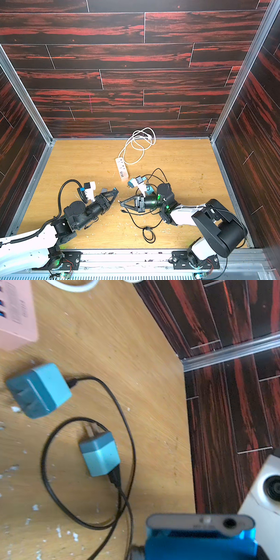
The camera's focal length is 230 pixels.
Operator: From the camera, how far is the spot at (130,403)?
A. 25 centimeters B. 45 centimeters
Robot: B
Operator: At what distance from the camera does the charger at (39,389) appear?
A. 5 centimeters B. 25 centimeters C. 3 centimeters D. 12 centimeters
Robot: B
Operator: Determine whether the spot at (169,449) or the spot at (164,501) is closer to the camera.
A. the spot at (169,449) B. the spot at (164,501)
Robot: B
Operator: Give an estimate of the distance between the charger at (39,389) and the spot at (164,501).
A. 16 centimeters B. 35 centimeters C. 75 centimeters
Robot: B
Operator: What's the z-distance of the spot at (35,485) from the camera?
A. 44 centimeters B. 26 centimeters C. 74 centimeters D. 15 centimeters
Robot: B
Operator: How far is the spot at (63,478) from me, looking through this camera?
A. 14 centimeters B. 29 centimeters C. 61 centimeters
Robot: B
